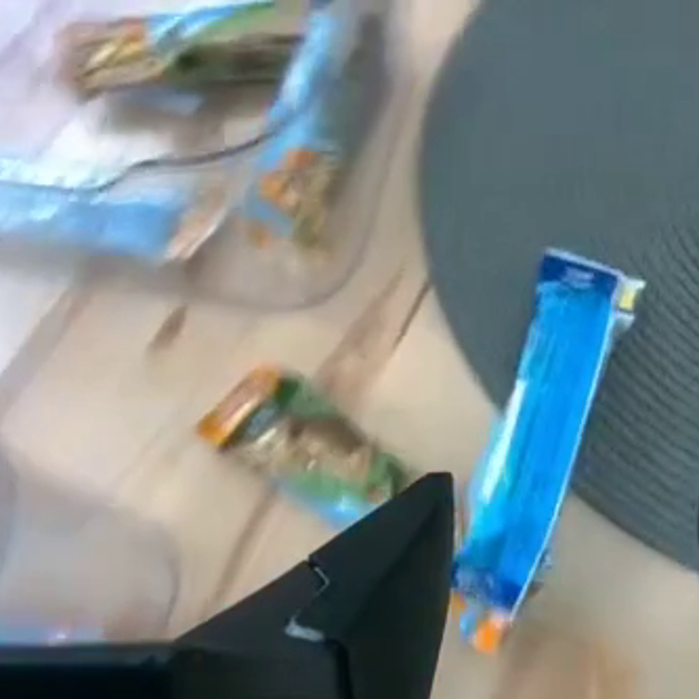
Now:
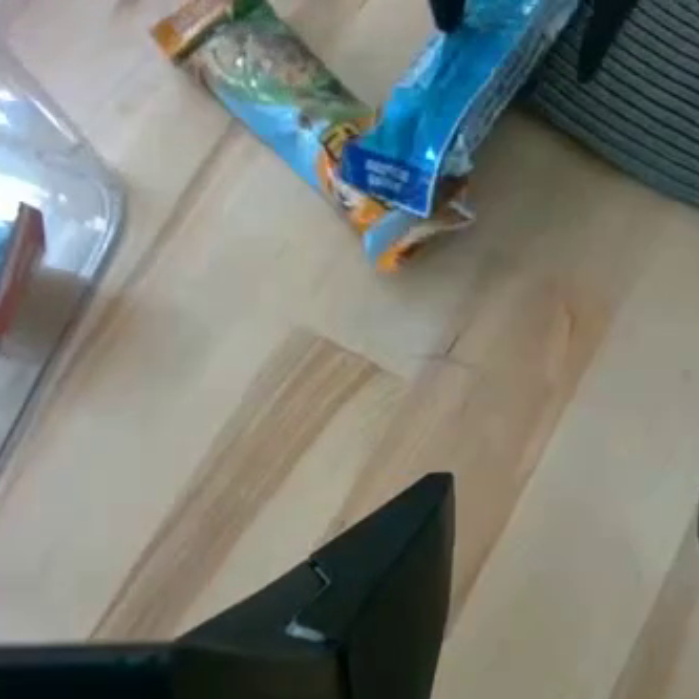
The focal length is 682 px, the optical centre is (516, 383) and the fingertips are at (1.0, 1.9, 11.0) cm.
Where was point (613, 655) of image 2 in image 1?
out of view
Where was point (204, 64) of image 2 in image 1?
[261, 463]
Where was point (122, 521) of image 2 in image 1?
out of view
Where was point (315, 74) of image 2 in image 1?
[373, 464]
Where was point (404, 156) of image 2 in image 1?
[492, 566]
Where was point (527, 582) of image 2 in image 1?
out of view
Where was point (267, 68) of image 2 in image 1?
[326, 465]
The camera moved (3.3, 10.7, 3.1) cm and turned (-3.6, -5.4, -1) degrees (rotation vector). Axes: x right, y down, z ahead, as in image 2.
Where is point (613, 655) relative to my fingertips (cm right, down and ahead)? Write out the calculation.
Match in image 1: out of view, so can't triangulate
Estimated depth ≈ 17.2 cm
Right of the camera = (x − centre x) × depth ÷ focal length = (613 − 516) × 17.2 ÷ 682 = 2.4 cm
Down from the camera = (y − centre y) × depth ÷ focal length = (655 − 383) × 17.2 ÷ 682 = 6.9 cm
From the fingertips = (right, down, depth) − fingertips = (2.4, 6.9, 17.2) − (1.0, 1.9, 11.0) = (1.4, 5.0, 6.2) cm
Between the fingers? no
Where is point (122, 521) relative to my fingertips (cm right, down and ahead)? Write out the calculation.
Match in image 1: out of view, so can't triangulate
Estimated depth ≈ 19.1 cm
Right of the camera = (x − centre x) × depth ÷ focal length = (122 − 516) × 19.1 ÷ 682 = -11.0 cm
Down from the camera = (y − centre y) × depth ÷ focal length = (521 − 383) × 19.1 ÷ 682 = 3.9 cm
From the fingertips = (right, down, depth) − fingertips = (-11.0, 3.9, 19.1) − (1.0, 1.9, 11.0) = (-12.0, 2.0, 8.1) cm
Between the fingers? no
